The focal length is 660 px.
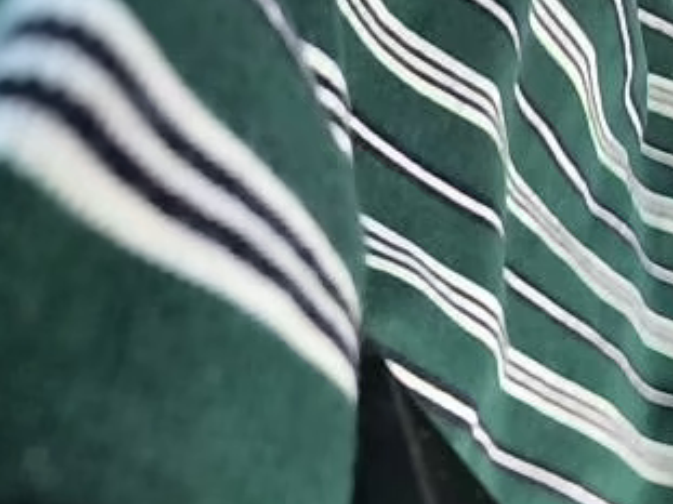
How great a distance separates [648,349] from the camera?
0.737ft

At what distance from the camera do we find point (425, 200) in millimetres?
130

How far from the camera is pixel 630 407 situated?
8.25 inches

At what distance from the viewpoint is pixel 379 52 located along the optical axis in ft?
0.418

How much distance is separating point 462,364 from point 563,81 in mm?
91

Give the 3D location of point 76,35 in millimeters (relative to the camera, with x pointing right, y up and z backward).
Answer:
(-29, 24, -71)

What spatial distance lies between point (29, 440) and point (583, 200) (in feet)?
0.561

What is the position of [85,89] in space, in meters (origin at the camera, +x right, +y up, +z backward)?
(-0.028, 0.018, -0.070)

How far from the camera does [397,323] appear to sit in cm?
12.3

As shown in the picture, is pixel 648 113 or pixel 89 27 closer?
pixel 89 27

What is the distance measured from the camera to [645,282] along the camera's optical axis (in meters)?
0.229

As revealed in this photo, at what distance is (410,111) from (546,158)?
0.202ft

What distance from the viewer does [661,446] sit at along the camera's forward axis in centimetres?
21.6

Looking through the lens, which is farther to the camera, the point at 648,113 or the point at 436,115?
the point at 648,113

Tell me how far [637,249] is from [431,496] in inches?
7.31

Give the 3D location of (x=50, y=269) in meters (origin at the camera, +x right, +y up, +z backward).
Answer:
(-0.030, -0.002, -0.067)

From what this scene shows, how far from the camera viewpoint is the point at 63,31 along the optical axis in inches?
2.77

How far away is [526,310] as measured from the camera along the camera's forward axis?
0.167 meters

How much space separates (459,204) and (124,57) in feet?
0.261

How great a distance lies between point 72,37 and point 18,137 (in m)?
0.013

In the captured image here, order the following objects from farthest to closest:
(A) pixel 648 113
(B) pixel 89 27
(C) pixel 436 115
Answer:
1. (A) pixel 648 113
2. (C) pixel 436 115
3. (B) pixel 89 27

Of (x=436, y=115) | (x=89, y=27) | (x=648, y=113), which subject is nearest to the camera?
(x=89, y=27)
